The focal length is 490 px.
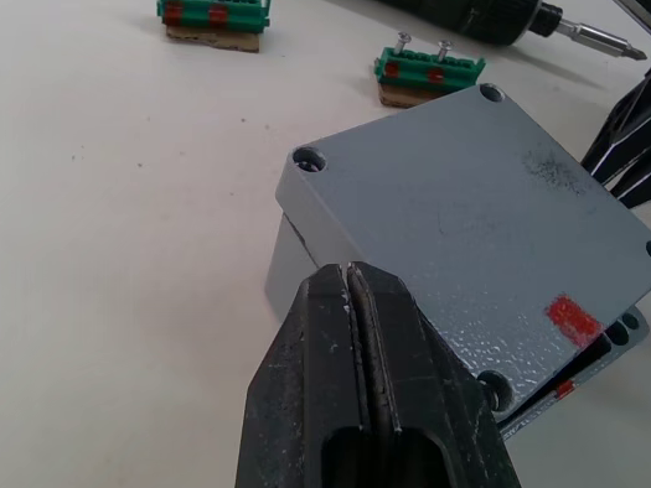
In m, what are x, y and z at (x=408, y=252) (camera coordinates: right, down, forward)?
(0.018, 0.002, 0.107)

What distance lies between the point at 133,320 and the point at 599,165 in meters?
0.14

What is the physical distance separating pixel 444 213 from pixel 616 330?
5.4 cm

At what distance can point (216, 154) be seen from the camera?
0.590ft

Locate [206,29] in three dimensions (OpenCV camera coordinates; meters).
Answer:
(-0.052, -0.094, 0.209)

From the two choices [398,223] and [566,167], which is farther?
[566,167]

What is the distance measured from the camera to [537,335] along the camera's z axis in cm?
10.4

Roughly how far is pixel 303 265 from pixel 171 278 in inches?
1.89

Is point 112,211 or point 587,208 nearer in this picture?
point 587,208

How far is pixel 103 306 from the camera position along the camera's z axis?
0.14 metres

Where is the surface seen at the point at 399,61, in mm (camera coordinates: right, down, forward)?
(32, -79, 212)

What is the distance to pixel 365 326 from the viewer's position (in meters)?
0.08

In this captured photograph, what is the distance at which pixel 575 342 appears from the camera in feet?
0.34

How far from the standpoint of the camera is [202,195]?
168 millimetres

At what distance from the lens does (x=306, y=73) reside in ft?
0.71

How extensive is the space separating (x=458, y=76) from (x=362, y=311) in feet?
0.57

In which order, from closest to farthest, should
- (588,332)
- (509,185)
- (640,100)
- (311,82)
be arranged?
(588,332) < (509,185) < (640,100) < (311,82)

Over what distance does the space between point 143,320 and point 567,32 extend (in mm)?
251

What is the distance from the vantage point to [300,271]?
128 mm

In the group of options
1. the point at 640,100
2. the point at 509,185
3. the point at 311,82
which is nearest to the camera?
the point at 509,185

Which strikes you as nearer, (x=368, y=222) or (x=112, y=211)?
(x=368, y=222)

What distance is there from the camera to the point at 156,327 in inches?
5.49

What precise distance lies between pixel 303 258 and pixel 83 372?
6.7 centimetres
